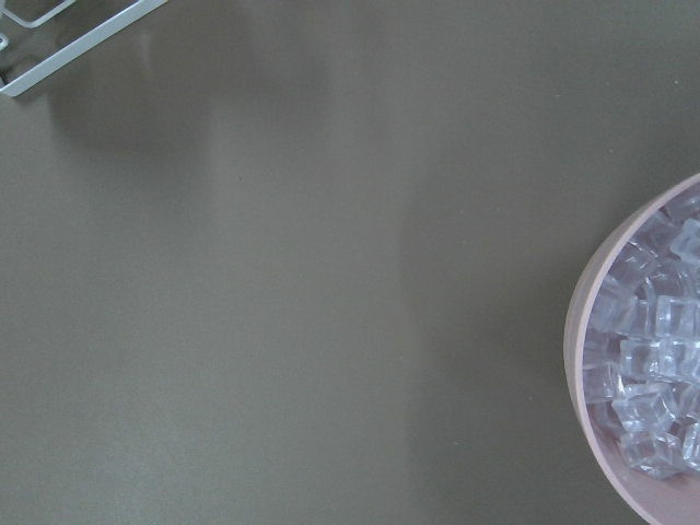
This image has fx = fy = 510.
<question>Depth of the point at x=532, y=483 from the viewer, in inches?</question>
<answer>13.7</answer>
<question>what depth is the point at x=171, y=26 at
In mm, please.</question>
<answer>344</answer>
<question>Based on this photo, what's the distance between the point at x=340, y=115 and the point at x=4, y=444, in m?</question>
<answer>0.340</answer>
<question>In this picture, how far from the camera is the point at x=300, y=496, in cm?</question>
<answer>35.9</answer>
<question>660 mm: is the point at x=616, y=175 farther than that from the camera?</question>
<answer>no</answer>
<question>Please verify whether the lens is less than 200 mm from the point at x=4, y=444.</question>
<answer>no</answer>
